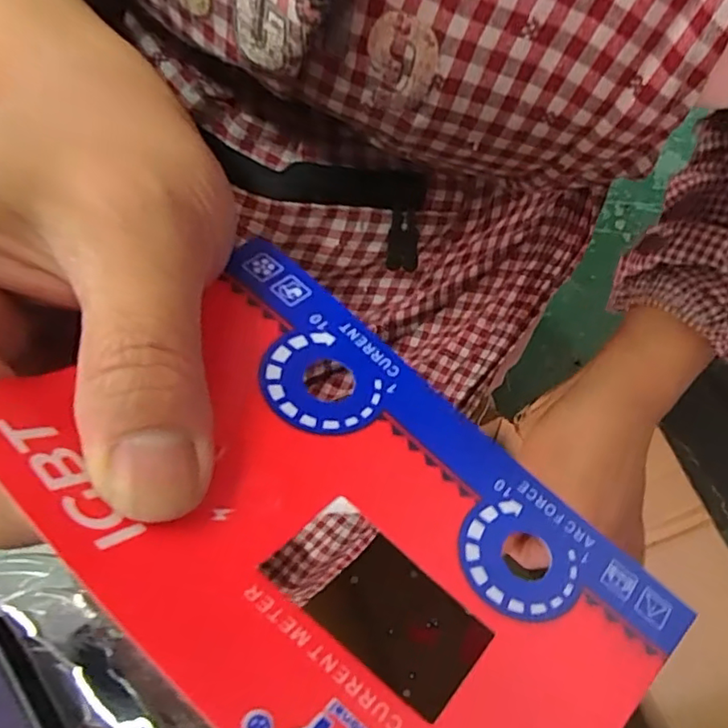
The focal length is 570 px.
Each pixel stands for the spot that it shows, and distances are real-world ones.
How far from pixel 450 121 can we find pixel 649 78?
0.059m

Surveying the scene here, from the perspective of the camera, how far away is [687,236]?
0.929ft

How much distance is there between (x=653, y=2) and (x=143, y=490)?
169 millimetres

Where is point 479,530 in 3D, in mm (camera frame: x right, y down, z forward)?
(26, 38, 121)

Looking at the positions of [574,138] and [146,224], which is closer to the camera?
[146,224]

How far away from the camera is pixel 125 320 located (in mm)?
114

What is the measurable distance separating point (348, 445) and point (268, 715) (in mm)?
59

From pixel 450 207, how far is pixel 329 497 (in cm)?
19.3

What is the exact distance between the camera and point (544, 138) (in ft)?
0.636

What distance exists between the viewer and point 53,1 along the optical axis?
187 mm

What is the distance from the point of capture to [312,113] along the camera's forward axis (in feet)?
0.854

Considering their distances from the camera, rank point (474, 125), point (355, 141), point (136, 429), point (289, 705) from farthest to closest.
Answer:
point (355, 141) > point (474, 125) > point (136, 429) > point (289, 705)

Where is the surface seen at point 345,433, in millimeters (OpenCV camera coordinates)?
(-3, 17, 131)

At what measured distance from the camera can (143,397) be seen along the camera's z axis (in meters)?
0.110

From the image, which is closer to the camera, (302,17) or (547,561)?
(547,561)

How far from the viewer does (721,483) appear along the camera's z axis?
0.672 metres

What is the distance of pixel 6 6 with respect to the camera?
0.585 ft

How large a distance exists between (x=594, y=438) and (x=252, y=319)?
20.8cm

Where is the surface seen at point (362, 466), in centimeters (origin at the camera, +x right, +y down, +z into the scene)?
(0.0, 2.4, 12.6)

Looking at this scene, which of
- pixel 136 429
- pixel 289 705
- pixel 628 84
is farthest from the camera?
pixel 628 84

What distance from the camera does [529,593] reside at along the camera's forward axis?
0.113 m

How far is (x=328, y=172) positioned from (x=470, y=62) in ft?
0.295

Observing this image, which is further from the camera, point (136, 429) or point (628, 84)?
point (628, 84)
